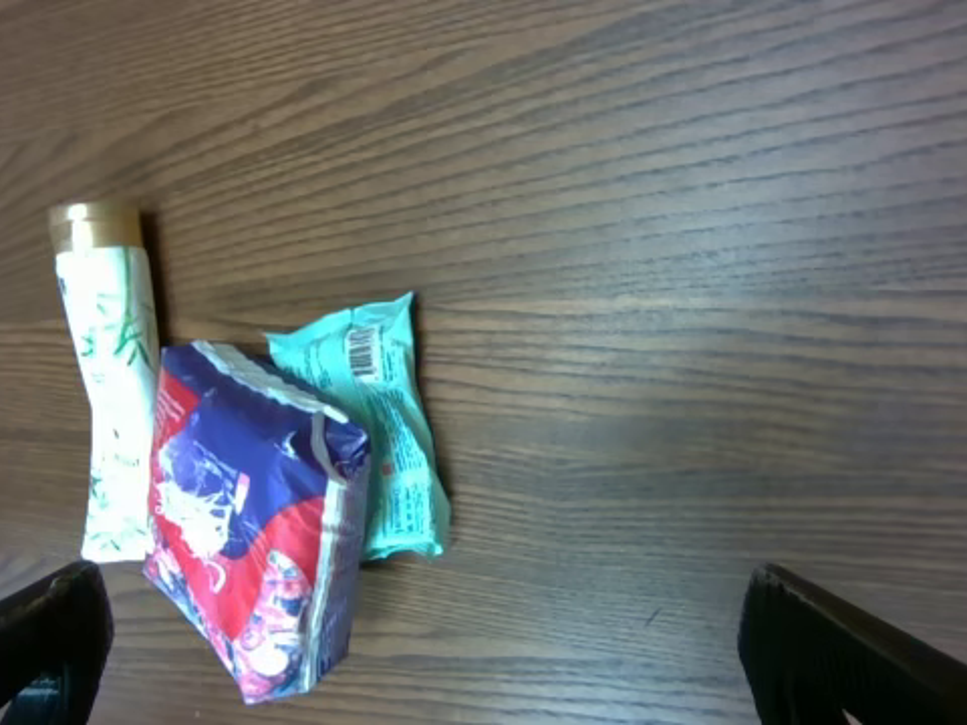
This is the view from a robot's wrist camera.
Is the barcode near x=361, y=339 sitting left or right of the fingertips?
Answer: Left, I think.
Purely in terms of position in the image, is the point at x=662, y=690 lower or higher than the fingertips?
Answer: In the image, the point at x=662, y=690 appears lower than the fingertips.
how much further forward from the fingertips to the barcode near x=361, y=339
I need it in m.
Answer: Approx. 0.214 meters.
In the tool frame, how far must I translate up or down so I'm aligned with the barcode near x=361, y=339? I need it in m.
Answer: Shift 0.049 meters down.
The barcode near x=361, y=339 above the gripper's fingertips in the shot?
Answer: Yes.
